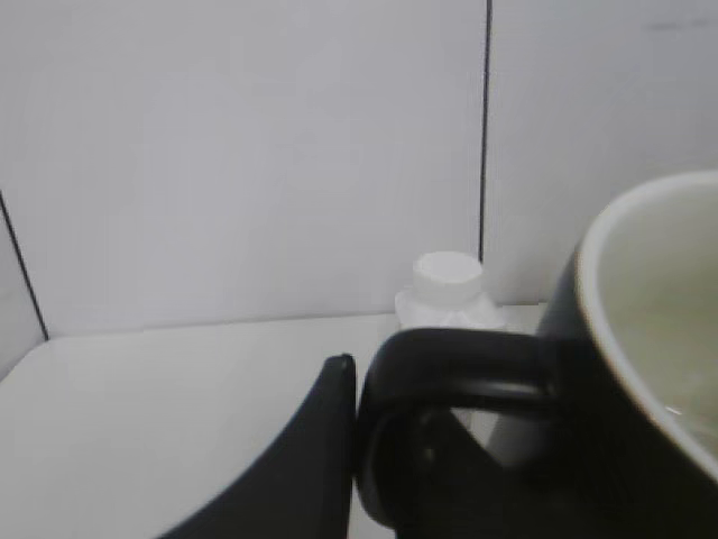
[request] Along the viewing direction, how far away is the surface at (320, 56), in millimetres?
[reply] About 410 millimetres.
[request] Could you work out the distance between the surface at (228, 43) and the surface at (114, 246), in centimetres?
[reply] About 19.5 centimetres.
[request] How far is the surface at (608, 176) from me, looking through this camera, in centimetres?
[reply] About 45.5 centimetres.
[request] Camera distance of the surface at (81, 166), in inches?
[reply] About 17.4 inches.
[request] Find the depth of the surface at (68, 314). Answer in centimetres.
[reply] About 49.3 centimetres.
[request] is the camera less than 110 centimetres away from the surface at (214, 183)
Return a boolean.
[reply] True
